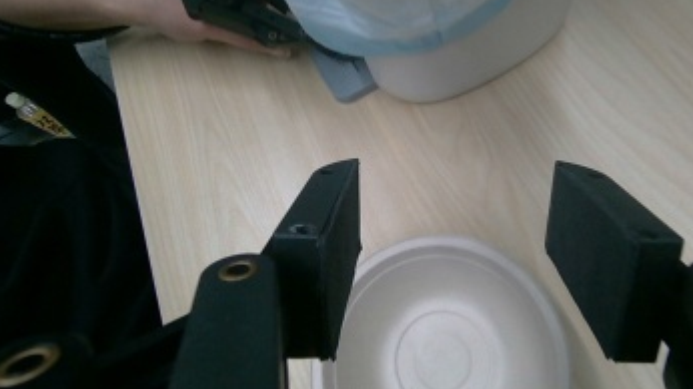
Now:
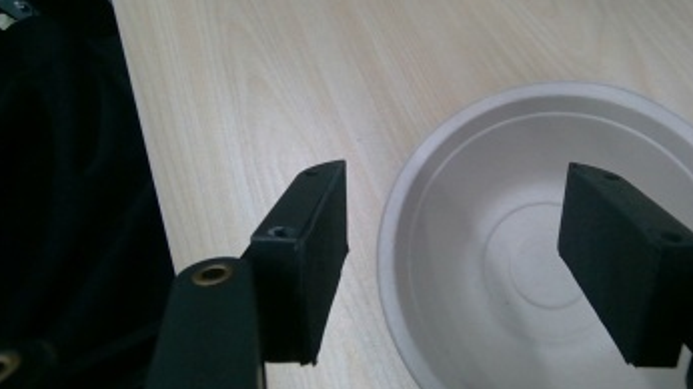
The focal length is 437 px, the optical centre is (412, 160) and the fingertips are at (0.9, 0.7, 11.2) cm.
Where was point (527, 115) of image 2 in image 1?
[436, 251]
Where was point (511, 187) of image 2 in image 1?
[418, 299]
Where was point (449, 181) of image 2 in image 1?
[373, 296]
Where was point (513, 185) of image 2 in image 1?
[420, 298]
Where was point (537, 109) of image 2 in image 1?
[443, 245]
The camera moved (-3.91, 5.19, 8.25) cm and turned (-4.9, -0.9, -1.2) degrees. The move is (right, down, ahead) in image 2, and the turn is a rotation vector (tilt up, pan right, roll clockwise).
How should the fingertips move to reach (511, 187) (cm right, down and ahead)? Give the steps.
In image 1: (418, 299)
Lens distortion: small
Without the rotation = (418, 299) rotated by (4.9, 0.9, 1.2) degrees = (422, 259)
Parallax in x = 422 - 511 = -89 px
Pixels from centre = 422 - 412 = 10 px
Depth = (focal length * move right - pixels from centre * move ahead) / parallax = (437 * (-3.91) - 10 * 8.25) / (-89) = (-1708.67 - 82.5) / (-89) = -1791.17 / (-89) = 20.1 cm
Right of the camera = (x - centre x) * depth / focal length = (511 - 412) * 20.1 / 437 = 4.6 cm
Down from the camera = (y - centre y) * depth / focal length = (187 - 160) * 20.1 / 437 = 1.2 cm
From the fingertips = (right, down, depth) - fingertips = (4.6, 1.2, 20.1) - (0.9, 0.7, 11.2) = (3.7, 0.5, 8.9) cm
Between the fingers? no
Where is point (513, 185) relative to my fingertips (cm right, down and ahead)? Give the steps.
In image 1: (420, 298)
Lens distortion: small
Without the rotation = (420, 298) rotated by (4.9, 0.9, 1.2) degrees = (424, 258)
Parallax in x = 424 - 513 = -89 px
Pixels from centre = 424 - 412 = 12 px
Depth = (focal length * move right - pixels from centre * move ahead) / parallax = (437 * (-3.91) - 12 * 8.25) / (-89) = (-1708.67 - 99) / (-89) = -1807.67 / (-89) = 20.3 cm
Right of the camera = (x - centre x) * depth / focal length = (513 - 412) * 20.3 / 437 = 4.7 cm
Down from the camera = (y - centre y) * depth / focal length = (185 - 160) * 20.3 / 437 = 1.2 cm
From the fingertips = (right, down, depth) - fingertips = (4.7, 1.2, 20.3) - (0.9, 0.7, 11.2) = (3.8, 0.5, 9.1) cm
Between the fingers? no
